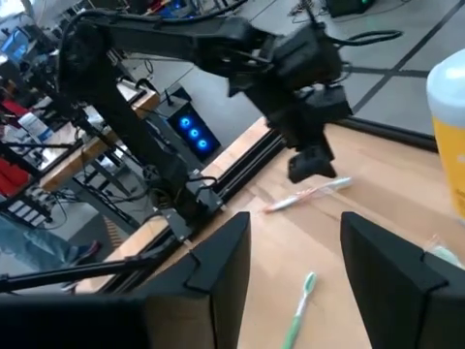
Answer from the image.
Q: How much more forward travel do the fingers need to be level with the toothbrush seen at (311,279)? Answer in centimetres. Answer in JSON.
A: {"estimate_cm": 28.8}
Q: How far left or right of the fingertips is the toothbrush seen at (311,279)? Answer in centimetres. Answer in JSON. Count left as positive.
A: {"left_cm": -5.1}
